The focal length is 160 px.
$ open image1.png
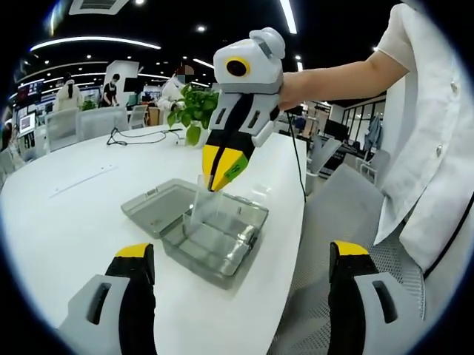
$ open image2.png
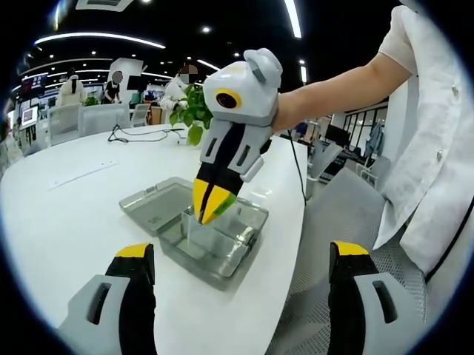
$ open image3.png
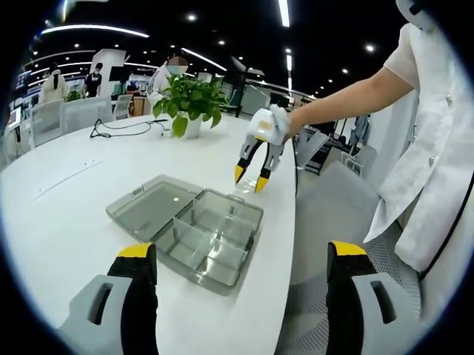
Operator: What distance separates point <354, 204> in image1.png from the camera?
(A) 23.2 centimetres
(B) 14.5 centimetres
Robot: (A)
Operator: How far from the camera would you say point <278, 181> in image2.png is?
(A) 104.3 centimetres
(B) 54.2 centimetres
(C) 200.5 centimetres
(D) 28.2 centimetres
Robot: (B)
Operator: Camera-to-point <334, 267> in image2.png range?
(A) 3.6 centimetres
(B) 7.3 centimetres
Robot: (B)
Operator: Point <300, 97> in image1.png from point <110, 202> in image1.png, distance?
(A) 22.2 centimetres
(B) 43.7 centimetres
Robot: (B)
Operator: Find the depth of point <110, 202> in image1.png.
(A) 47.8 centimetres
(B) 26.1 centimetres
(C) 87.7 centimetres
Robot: (B)
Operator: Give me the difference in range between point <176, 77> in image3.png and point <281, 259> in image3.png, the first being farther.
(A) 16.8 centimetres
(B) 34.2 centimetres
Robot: (B)
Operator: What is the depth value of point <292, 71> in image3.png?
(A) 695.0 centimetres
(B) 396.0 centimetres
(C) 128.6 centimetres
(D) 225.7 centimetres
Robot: (B)
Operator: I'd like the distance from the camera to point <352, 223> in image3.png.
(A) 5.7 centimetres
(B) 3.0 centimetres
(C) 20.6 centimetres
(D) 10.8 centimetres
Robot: (C)
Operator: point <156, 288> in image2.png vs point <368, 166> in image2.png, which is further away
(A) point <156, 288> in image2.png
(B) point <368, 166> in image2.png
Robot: (B)
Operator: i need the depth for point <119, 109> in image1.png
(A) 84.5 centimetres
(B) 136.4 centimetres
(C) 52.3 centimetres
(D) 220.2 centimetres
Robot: (A)
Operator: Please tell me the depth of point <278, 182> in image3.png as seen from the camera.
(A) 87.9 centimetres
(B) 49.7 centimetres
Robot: (B)
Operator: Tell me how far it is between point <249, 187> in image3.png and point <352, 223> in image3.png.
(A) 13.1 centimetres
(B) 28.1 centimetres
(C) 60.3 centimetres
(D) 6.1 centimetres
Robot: (B)
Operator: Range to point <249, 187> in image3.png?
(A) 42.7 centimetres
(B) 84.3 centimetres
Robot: (A)
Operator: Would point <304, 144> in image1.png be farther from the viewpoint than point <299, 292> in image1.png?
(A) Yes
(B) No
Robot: (A)
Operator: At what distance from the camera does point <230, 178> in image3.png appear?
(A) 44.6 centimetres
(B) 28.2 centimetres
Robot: (A)
